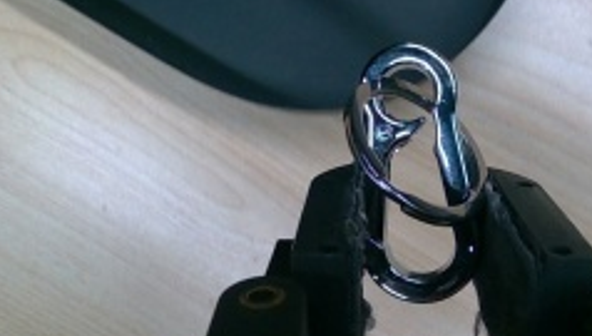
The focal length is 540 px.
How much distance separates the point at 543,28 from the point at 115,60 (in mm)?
165

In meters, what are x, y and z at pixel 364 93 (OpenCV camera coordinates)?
(0.013, -0.013, 0.098)

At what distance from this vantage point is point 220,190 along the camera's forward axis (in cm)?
21.8

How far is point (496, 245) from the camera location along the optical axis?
8.7 centimetres

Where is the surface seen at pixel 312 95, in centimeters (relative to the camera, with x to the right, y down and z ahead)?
(0.7, -2.7, 21.1)

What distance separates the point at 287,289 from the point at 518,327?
3.5 cm

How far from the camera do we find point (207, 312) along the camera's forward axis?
0.722 ft

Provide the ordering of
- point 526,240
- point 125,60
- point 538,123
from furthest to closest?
point 125,60 > point 538,123 > point 526,240

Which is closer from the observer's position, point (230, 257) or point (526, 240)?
point (526, 240)

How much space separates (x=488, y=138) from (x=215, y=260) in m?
0.118

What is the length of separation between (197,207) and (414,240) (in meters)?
0.086

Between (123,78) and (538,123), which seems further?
(123,78)

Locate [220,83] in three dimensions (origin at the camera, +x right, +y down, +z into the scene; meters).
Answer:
(-0.028, -0.032, 0.214)

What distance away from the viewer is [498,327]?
0.085m

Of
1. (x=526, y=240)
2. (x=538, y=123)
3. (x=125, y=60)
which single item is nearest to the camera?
(x=526, y=240)

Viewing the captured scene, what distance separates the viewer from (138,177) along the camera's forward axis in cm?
22.3

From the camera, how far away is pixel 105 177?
22.5cm

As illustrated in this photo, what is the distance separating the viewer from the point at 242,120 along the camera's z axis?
216mm

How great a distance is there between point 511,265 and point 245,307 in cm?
4.1

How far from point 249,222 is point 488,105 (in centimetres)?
10.4

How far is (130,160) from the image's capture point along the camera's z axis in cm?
22.3

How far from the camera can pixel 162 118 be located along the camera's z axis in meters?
0.221
